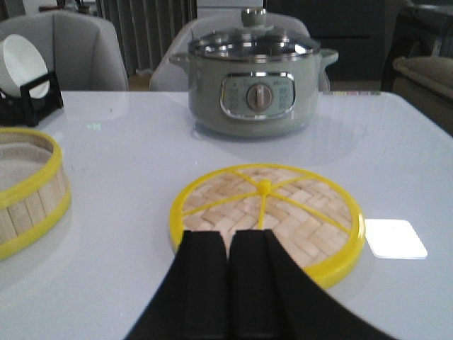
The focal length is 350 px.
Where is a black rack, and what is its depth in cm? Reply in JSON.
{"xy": [24, 110], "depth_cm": 67.1}
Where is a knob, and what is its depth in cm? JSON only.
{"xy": [260, 97], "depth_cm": 55.0}
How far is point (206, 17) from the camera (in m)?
1.038
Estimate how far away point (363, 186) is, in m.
0.483
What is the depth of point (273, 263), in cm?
9.3
